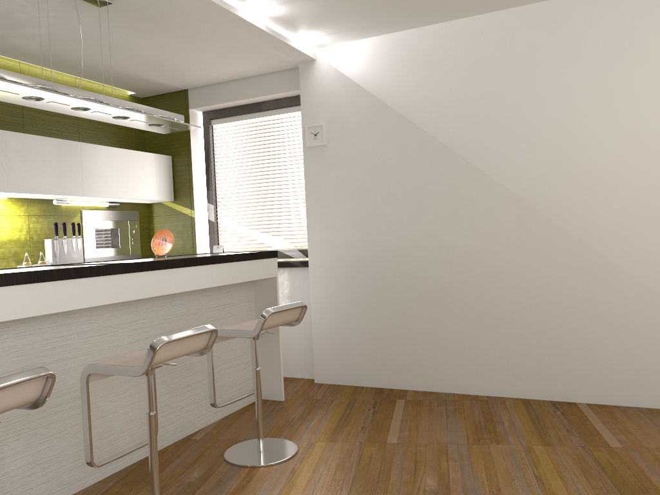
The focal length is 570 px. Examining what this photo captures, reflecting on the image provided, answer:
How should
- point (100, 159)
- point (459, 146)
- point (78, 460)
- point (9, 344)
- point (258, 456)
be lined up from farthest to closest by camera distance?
1. point (100, 159)
2. point (459, 146)
3. point (258, 456)
4. point (78, 460)
5. point (9, 344)

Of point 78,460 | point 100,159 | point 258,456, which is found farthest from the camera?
point 100,159

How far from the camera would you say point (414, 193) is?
4.36 meters

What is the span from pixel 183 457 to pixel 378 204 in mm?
2305

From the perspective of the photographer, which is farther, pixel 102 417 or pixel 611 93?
pixel 611 93

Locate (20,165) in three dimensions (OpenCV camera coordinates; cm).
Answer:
(-219, -58, 405)

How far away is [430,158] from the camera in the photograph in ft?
14.1

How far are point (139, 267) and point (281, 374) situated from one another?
166cm

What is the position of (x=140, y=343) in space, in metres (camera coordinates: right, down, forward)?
(-1.09, 0.56, 3.30)

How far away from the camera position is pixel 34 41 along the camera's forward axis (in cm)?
395

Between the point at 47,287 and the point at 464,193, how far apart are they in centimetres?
284

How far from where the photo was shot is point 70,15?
3.55 metres

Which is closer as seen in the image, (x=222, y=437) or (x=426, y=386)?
(x=222, y=437)

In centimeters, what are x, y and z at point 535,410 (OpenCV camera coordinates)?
(136, 108, 380)

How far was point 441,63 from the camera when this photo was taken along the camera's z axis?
166 inches

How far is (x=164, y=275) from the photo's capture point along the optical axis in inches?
126

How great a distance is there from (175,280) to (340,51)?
2385 mm

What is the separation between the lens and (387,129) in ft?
14.5

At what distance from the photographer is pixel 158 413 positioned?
3.41 metres

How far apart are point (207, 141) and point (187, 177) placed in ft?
1.32

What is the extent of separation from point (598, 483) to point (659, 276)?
1.60m

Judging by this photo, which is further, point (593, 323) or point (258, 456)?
point (593, 323)

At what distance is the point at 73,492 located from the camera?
2.85 meters
